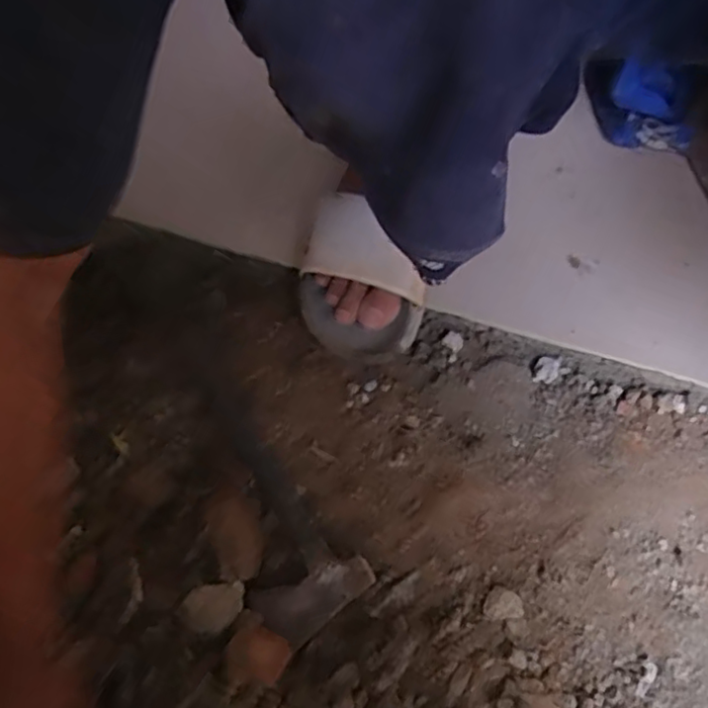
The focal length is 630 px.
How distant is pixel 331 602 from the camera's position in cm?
46.9

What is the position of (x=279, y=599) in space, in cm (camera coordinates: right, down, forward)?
(-5.7, 18.8, 46.9)

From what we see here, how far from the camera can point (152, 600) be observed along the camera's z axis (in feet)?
1.555

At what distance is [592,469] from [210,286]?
380 millimetres

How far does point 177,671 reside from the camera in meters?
0.453

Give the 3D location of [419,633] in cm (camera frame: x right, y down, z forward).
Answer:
(5.0, 21.3, 46.7)

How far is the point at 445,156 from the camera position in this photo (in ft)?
0.798

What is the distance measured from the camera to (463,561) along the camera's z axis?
19.17 inches

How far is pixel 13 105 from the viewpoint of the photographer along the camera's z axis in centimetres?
22.7

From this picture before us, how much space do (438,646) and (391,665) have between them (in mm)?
48

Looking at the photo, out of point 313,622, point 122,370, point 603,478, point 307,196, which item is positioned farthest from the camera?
point 307,196

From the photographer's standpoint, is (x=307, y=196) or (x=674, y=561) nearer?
(x=674, y=561)

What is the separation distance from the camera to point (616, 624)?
0.463 m

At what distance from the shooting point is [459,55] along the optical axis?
224 mm

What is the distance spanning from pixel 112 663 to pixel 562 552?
351 millimetres

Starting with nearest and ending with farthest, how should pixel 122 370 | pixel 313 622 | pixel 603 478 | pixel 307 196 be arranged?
pixel 313 622 < pixel 603 478 < pixel 122 370 < pixel 307 196

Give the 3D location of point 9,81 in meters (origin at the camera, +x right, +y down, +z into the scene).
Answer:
(-0.120, -0.095, 0.225)

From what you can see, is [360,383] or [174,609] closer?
[174,609]

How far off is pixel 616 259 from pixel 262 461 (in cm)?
37.0

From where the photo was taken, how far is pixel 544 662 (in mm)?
454

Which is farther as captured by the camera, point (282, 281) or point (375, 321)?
point (282, 281)

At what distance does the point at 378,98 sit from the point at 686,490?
424mm

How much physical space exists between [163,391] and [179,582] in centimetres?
17.0
